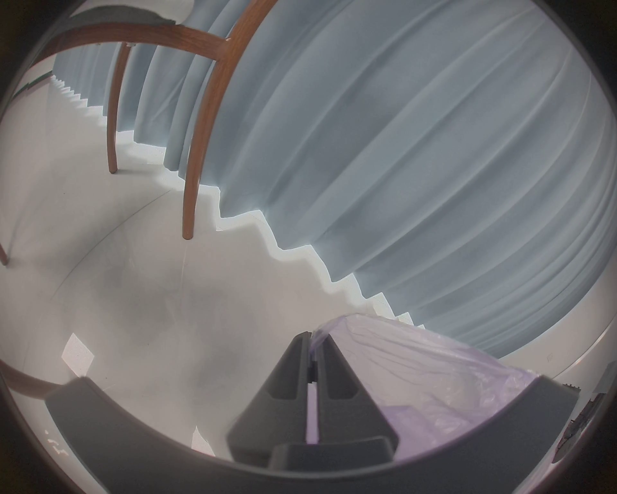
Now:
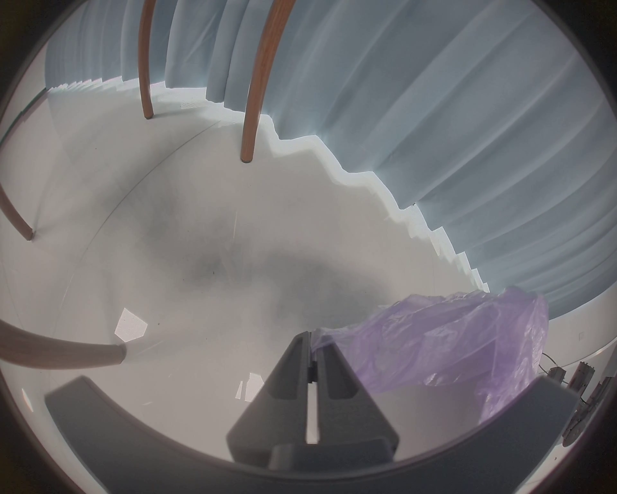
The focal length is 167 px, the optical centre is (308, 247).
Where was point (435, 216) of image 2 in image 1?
[370, 286]
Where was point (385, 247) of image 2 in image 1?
[312, 321]
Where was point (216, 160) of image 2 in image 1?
[162, 233]
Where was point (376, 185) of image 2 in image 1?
[313, 257]
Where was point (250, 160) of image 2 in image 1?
[191, 237]
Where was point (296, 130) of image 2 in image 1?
[239, 206]
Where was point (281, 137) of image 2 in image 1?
[222, 214]
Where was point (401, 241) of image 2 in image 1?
[332, 312]
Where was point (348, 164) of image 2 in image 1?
[284, 241]
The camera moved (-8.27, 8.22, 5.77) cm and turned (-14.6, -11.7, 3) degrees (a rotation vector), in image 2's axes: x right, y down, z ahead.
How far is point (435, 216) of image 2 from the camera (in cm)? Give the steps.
Same point in image 1: (370, 286)
Lens distortion: too large to triangulate
Estimated depth: about 47.0 cm
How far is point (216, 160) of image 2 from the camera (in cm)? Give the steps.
Same point in image 1: (162, 233)
Lens distortion: too large to triangulate
Estimated depth: about 30.0 cm
